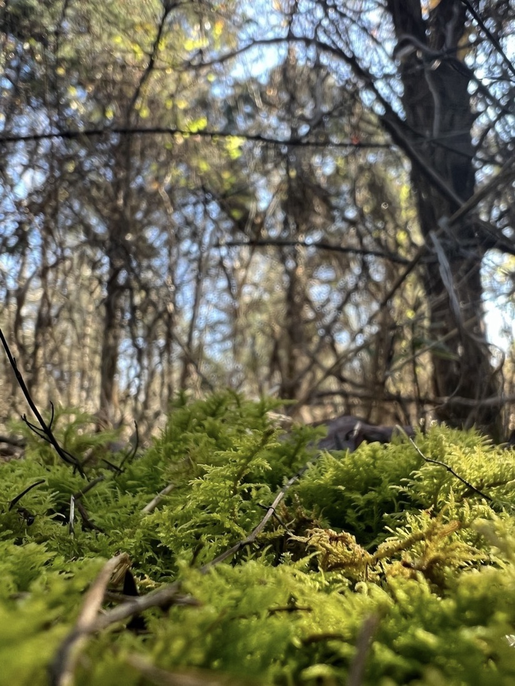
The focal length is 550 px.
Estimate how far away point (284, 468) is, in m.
0.239
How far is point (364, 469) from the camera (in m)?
0.215
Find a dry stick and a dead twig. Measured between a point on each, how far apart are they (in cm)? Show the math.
Dry stick: at (175, 588), depth ≈ 12.8 cm
Dead twig: at (447, 468), depth ≈ 19.2 cm
Offset across the image ≈ 8.7 cm
Depth offset = 19.2 − 12.8 = 6.4 cm
Total distance = √(offset across the image² + depth offset²) = √(8.7² + 6.4²) = 10.8 cm
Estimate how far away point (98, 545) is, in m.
0.179
